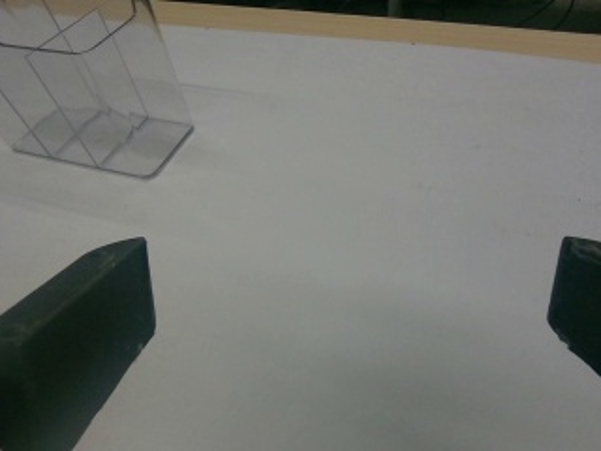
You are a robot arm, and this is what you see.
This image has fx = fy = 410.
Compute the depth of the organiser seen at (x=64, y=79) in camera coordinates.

The depth of the organiser seen at (x=64, y=79) is 21.3 cm.

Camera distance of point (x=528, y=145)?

Along the camera's viewing axis, point (x=528, y=145) is 25.0 cm out.

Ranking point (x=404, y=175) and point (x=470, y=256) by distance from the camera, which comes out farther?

Between point (x=470, y=256) and point (x=404, y=175), the one that lies farther from the camera is point (x=404, y=175).

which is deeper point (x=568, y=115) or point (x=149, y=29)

Given point (x=568, y=115) and point (x=149, y=29), the farther one from the lens is point (x=568, y=115).

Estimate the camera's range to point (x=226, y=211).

In this image, the depth of point (x=226, y=211) is roughly 24.0 cm.

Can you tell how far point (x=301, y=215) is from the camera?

The distance between the lens and point (x=301, y=215) is 23.2 cm.

